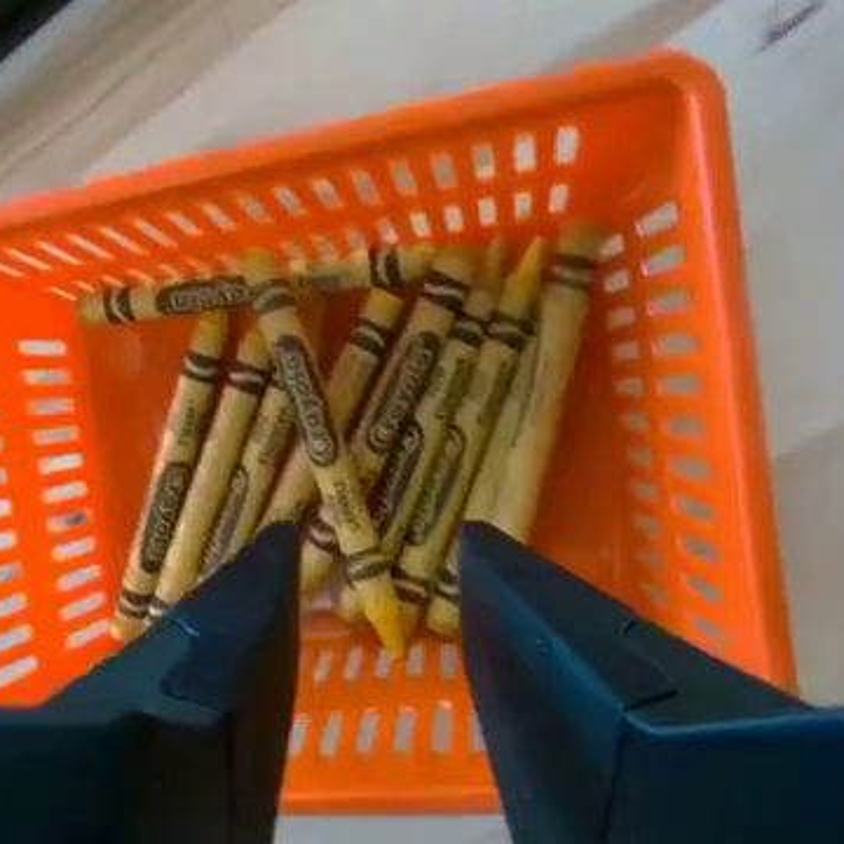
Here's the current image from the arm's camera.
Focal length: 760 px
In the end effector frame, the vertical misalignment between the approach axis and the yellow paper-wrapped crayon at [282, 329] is 20 mm up.
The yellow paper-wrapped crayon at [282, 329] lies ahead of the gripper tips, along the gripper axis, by 63 mm.
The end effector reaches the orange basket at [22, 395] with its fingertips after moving 76 mm to the left, 4 mm up and 66 mm forward.
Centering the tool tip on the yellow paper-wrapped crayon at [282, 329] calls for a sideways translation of 18 mm to the left.
